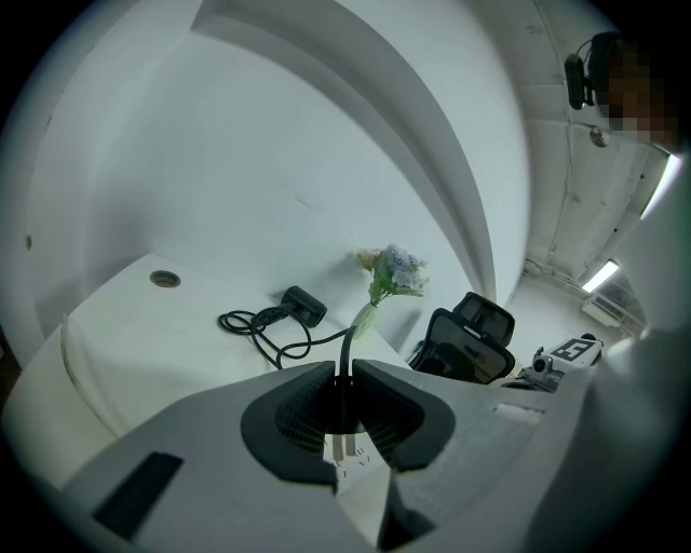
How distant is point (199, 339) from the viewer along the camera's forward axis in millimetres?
200

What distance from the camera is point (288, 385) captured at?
0.07 metres

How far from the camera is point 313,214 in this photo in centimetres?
43.9

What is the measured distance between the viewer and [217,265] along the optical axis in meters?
0.36

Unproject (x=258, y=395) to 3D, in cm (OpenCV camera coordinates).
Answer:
(-4.1, 5.6, 6.0)

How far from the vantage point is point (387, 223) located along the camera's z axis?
57.6 cm

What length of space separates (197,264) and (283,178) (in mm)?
314

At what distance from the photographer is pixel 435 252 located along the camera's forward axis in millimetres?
803

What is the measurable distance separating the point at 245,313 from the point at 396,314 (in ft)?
2.36

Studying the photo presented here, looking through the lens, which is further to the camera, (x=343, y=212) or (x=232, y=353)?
(x=343, y=212)

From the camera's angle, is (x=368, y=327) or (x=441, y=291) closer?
(x=368, y=327)

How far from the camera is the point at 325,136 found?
0.36 metres

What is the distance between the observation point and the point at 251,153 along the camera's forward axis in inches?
11.97

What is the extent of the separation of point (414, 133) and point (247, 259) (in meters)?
0.72

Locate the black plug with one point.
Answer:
(340, 403)

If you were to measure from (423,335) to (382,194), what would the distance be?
1071mm

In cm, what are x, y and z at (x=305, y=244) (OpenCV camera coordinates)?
(-12.0, -8.9, 46.0)

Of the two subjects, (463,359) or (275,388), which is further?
(463,359)
